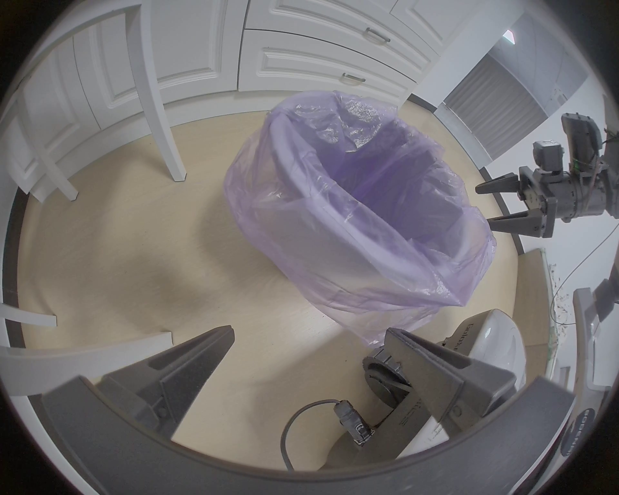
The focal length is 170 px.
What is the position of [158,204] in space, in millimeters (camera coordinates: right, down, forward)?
(-319, -93, 271)

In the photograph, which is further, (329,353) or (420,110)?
(420,110)

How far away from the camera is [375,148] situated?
191 mm

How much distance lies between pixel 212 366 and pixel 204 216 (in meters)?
0.304

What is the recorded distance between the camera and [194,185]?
0.309 m

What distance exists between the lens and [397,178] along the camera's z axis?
19.7 centimetres

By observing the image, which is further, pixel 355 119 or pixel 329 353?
pixel 329 353

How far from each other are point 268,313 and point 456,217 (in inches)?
12.16

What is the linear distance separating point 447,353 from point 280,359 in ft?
0.907

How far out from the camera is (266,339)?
260mm

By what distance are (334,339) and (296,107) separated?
35.0cm

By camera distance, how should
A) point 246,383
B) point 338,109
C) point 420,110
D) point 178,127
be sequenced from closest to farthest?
point 338,109
point 246,383
point 178,127
point 420,110

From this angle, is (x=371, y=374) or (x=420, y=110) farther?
(x=420, y=110)

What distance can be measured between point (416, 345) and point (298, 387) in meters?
0.283

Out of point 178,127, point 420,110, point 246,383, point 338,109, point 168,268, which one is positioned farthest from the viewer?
point 420,110

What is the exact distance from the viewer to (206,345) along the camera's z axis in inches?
2.56

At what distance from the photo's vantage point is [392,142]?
0.605ft

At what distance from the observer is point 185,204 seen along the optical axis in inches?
11.45

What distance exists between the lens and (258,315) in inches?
10.62

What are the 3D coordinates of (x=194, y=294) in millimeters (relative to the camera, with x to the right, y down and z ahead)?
(-198, 80, 249)

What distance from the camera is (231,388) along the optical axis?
0.209m

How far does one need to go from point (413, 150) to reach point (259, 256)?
0.301 meters

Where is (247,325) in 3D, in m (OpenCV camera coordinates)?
(-0.104, 0.133, 0.259)
